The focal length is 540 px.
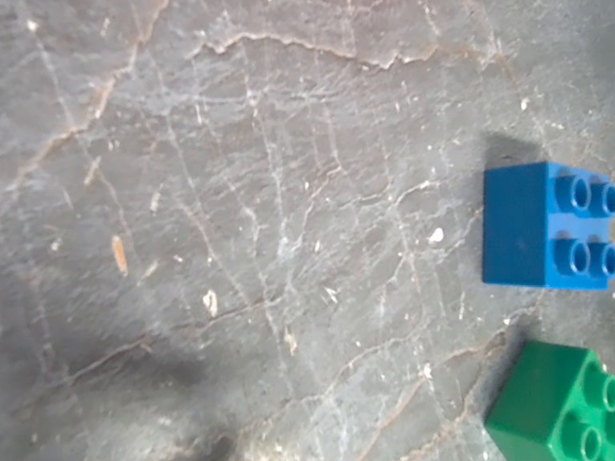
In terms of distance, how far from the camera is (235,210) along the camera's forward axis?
11.5cm

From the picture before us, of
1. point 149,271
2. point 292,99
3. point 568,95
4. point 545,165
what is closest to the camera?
point 149,271

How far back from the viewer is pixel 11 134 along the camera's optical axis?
8.7 cm

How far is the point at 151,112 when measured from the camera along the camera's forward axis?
0.103 metres

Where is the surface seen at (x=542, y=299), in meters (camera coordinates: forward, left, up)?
(0.186, -0.074, -0.021)

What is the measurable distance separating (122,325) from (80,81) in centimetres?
4.3

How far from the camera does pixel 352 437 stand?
0.437 feet

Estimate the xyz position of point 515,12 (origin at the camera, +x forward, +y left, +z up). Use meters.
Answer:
(0.182, -0.064, 0.065)

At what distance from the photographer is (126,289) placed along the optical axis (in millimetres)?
99

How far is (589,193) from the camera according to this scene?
6.36 inches

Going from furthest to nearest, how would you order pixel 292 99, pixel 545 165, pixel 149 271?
pixel 545 165 > pixel 292 99 > pixel 149 271

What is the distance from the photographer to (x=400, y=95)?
0.485ft

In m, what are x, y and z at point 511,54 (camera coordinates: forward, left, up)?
(0.180, -0.062, 0.052)

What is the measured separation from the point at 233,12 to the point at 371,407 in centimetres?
9.4

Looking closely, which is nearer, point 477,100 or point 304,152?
point 304,152

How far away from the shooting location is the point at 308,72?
12.9 cm

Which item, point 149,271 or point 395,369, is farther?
point 395,369

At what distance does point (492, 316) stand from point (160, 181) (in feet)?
0.363

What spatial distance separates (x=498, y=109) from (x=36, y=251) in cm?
14.0

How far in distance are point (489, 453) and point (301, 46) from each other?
0.122 metres

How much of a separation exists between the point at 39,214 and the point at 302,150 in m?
0.061

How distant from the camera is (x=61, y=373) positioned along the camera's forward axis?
0.298ft

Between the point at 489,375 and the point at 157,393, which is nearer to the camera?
the point at 157,393
